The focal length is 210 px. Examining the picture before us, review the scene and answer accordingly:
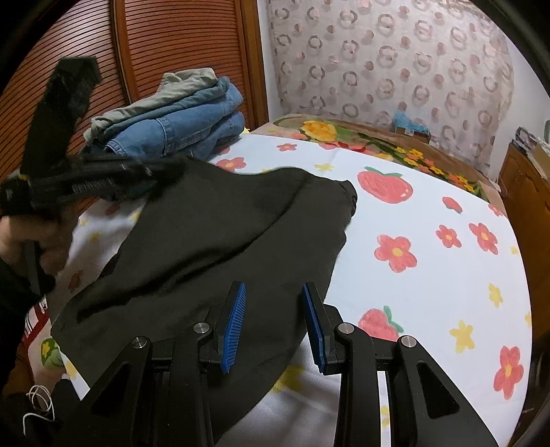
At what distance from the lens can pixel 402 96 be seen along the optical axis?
127.4cm

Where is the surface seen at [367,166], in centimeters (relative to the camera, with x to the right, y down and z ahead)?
(12.2, -8.9, 25.3)

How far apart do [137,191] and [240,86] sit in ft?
3.460

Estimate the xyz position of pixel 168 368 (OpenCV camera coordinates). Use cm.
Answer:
(-3.7, 4.7, 6.1)

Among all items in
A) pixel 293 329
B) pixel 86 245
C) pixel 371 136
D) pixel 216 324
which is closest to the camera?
pixel 216 324

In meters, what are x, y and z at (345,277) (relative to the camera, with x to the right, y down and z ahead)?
(0.053, 0.031, 0.151)

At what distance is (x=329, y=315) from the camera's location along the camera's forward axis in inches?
3.45

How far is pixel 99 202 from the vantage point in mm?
282

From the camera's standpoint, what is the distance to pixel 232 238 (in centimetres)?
17.1

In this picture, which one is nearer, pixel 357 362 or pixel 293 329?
pixel 357 362

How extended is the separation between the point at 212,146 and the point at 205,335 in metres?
0.275

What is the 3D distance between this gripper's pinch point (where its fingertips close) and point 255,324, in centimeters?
2.3

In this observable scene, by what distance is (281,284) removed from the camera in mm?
139

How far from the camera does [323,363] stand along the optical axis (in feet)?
0.211

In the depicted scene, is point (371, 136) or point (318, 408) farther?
point (371, 136)

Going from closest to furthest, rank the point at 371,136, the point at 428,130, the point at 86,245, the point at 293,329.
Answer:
the point at 293,329 < the point at 86,245 < the point at 371,136 < the point at 428,130

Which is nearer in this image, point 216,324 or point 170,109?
point 216,324

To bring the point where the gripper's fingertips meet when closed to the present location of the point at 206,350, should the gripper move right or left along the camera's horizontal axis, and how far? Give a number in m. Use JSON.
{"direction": "left", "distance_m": 0.025}

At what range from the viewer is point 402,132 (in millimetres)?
1276

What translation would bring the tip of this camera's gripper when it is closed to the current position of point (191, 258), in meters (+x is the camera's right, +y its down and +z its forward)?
(-0.065, -0.019, 0.032)

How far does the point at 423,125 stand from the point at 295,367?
6.517 ft

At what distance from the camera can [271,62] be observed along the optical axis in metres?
1.649

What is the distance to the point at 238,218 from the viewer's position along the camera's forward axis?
187 millimetres

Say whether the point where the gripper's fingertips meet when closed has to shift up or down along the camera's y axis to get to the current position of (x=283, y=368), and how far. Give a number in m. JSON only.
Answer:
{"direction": "down", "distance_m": 0.042}

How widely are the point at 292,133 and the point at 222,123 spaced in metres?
0.755

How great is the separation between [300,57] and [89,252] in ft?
7.042

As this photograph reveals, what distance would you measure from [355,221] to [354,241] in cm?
2.5
